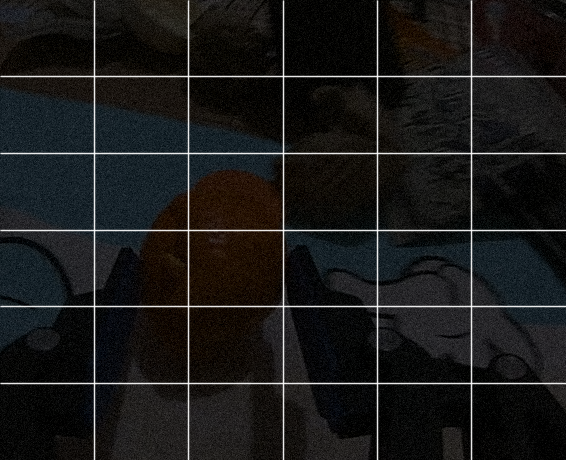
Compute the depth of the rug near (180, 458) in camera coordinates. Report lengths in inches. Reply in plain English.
About 4.8 in from the camera.
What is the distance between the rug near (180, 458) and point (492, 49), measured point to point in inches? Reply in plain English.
Roughly 10.1 in in a straight line.
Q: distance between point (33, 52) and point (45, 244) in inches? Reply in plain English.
About 6.1 in, straight-line.
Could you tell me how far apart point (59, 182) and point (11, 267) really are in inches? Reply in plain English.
Looks like 1.9 in.
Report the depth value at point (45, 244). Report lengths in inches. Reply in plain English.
It's roughly 6.2 in from the lens.
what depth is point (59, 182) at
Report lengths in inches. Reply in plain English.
Point (59, 182) sits about 7.0 in away.
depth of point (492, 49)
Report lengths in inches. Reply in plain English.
The camera is 8.9 in from point (492, 49).
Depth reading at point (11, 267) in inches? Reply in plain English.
5.9 in.
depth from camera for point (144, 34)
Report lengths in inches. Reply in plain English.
8.8 in from the camera.
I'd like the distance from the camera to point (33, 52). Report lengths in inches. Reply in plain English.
Approximately 9.2 in.
